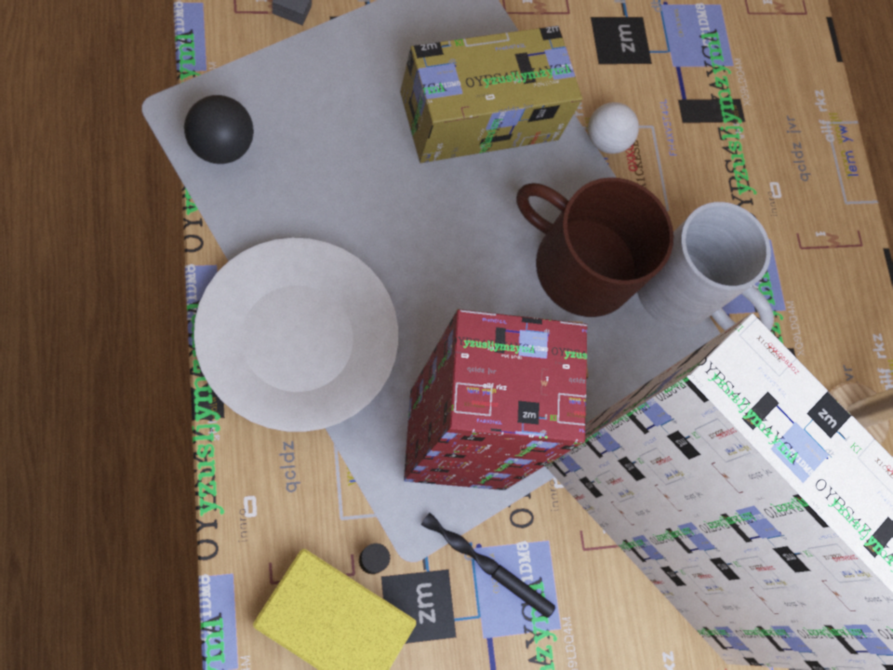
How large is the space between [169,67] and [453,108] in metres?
1.082

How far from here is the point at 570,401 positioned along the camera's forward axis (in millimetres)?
557

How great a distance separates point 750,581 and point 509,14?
1.700ft

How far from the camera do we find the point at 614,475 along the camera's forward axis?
654 millimetres

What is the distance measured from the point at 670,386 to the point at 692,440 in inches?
1.57

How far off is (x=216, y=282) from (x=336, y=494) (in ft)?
0.586

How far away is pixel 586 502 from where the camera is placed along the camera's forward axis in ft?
2.406

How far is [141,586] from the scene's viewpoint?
1.438 meters

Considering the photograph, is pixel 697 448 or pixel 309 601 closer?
pixel 697 448

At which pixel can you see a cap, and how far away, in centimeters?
(374, 558), 68.5 centimeters

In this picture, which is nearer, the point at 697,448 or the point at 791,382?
the point at 791,382

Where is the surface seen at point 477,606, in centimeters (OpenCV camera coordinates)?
(2.2, 19.5, 71.5)

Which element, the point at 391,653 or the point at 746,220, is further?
the point at 746,220

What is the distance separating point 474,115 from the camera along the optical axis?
29.49 inches

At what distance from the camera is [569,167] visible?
82.9 centimetres

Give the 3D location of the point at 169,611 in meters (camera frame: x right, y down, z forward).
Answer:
(-0.400, 0.400, 1.434)

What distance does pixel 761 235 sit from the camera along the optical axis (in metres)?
0.734

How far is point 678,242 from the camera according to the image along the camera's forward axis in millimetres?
725
